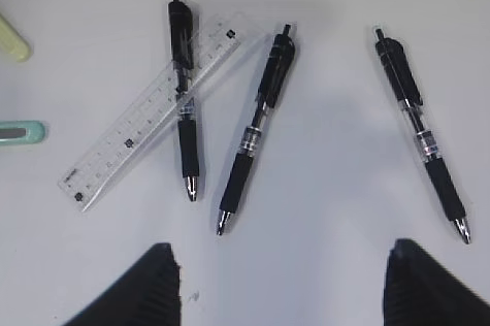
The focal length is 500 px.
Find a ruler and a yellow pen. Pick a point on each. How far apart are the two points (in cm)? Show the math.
Ruler: at (153, 111), depth ≈ 34.2 cm
Yellow pen: at (4, 35), depth ≈ 36.3 cm
Gap across the image ≈ 12.4 cm
Depth gap = 36.3 − 34.2 = 2.1 cm
Straight-line distance = √(gap across the image² + depth gap²) = √(12.4² + 2.1²) = 12.6 cm
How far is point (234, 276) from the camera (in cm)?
32.5
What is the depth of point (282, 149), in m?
0.335
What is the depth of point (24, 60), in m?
0.366
